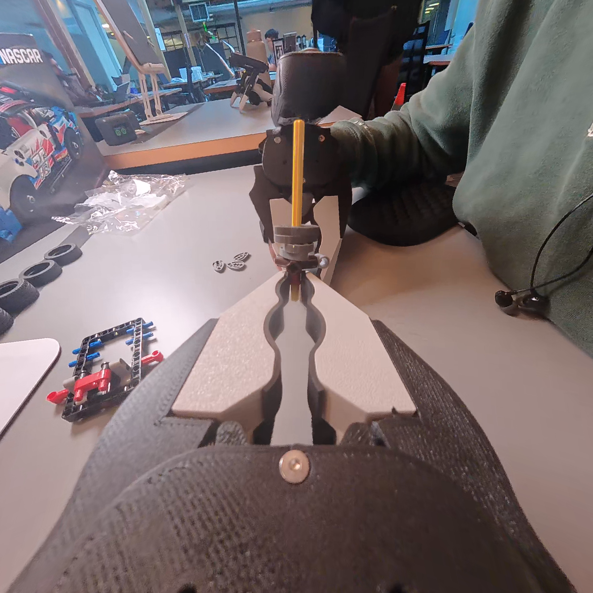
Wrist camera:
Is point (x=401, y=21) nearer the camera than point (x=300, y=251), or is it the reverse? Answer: Point (x=300, y=251)
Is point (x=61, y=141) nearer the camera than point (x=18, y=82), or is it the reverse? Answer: Point (x=18, y=82)
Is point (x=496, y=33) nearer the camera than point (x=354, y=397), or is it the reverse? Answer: Point (x=354, y=397)
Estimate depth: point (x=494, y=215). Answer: About 24.9 centimeters
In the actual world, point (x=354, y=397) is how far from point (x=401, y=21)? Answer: About 131.4 centimeters
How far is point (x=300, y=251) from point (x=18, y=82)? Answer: About 62.6 centimeters
